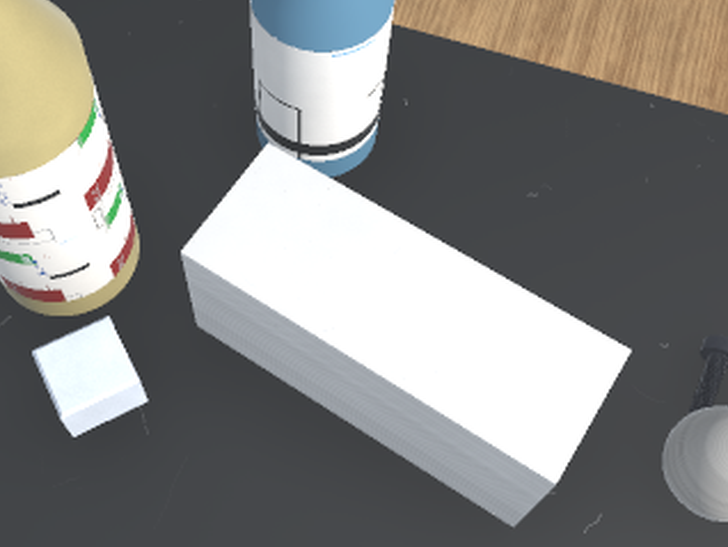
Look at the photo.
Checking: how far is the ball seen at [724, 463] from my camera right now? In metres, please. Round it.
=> 0.37 metres
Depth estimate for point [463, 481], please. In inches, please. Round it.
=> 15 inches
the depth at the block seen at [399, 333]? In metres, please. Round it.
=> 0.35 metres
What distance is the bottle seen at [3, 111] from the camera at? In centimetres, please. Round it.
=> 30 centimetres
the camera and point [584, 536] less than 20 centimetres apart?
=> no
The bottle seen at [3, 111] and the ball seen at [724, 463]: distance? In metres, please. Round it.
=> 0.27 metres
